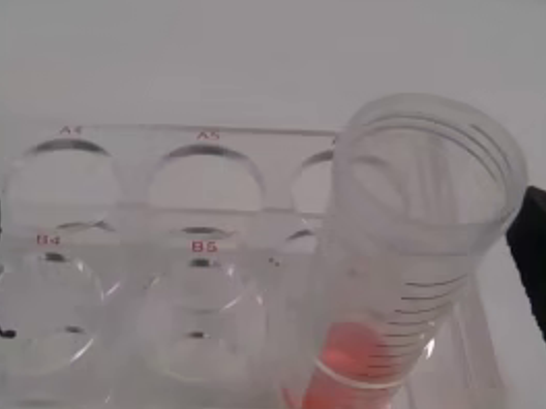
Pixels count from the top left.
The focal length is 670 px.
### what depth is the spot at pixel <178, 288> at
About 15.5 cm

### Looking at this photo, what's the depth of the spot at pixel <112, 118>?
About 26.9 cm

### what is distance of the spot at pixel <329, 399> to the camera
About 16.2 cm

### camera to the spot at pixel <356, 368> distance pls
About 15.0 cm

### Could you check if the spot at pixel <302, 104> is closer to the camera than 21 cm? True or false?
False

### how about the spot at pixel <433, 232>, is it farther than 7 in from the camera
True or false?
False

